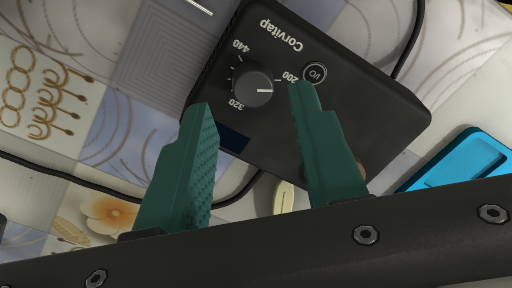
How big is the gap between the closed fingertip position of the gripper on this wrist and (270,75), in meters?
0.031

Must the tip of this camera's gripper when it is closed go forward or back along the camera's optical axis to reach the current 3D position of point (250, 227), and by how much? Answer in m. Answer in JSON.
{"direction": "back", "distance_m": 0.086}

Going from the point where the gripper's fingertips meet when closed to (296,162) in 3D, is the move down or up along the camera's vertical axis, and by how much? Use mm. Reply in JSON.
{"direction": "down", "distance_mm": 26}

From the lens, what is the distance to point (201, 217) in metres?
0.109

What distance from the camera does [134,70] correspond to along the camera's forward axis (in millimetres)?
216

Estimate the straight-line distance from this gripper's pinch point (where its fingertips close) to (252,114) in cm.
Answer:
4.3

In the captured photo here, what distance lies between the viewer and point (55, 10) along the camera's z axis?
0.195m

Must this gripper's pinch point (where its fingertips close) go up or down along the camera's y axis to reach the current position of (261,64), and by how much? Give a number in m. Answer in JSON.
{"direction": "up", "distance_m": 0.026}

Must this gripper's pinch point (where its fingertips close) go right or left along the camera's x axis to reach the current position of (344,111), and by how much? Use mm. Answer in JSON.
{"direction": "right", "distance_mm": 53}

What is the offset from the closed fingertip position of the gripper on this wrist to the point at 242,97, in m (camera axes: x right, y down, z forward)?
(-0.005, -0.009, 0.022)

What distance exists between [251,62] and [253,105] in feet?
0.072

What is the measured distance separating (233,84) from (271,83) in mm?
19

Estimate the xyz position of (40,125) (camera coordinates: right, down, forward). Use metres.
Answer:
(-0.151, -0.013, 0.238)

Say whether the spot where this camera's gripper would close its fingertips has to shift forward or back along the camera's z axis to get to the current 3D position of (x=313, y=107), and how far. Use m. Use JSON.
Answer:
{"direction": "back", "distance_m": 0.029}

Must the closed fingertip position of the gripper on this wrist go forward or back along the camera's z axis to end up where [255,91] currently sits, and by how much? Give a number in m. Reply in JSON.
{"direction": "forward", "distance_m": 0.021}

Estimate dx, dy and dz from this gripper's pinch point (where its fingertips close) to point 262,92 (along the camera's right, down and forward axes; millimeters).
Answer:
(5, -12, 21)

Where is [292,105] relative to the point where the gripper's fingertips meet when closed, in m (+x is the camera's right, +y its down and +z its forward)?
(0.016, 0.000, -0.024)

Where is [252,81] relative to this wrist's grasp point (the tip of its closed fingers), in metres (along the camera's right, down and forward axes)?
(0.000, -0.017, 0.017)

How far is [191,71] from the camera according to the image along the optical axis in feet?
0.714
